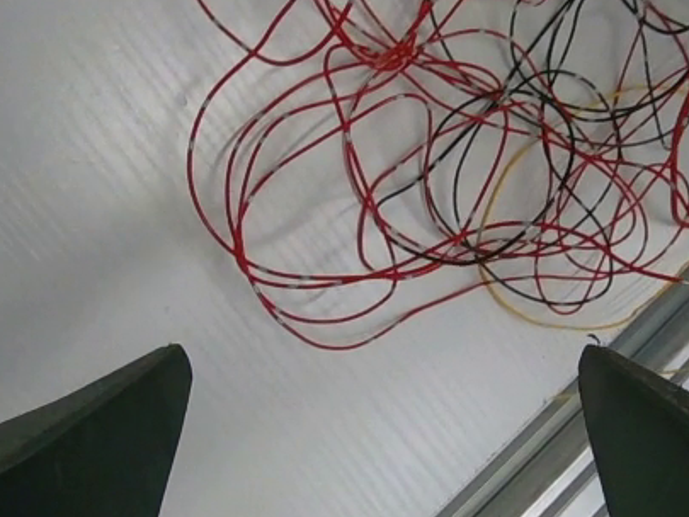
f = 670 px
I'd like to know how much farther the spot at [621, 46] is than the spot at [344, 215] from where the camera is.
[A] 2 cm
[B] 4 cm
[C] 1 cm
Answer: B
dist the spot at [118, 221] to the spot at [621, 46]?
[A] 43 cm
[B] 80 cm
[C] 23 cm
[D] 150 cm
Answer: C
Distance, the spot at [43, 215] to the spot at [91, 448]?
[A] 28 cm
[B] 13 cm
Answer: B
